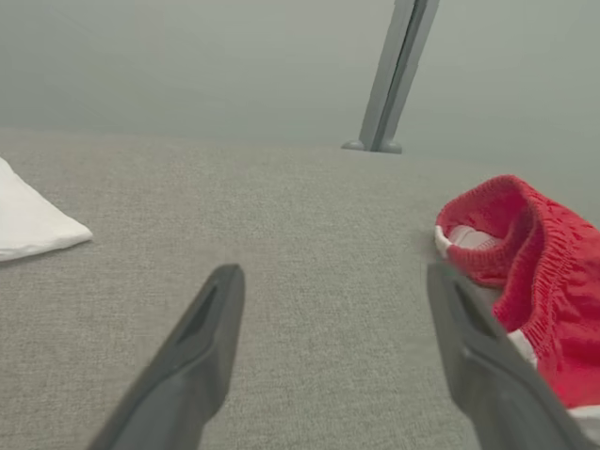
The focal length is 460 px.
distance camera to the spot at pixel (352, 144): 74.6 centimetres
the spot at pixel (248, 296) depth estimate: 25.3 centimetres
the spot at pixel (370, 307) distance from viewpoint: 25.9 centimetres
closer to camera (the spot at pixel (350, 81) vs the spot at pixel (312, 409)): the spot at pixel (312, 409)
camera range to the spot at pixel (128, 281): 25.0 centimetres
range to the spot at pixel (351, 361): 22.9 centimetres
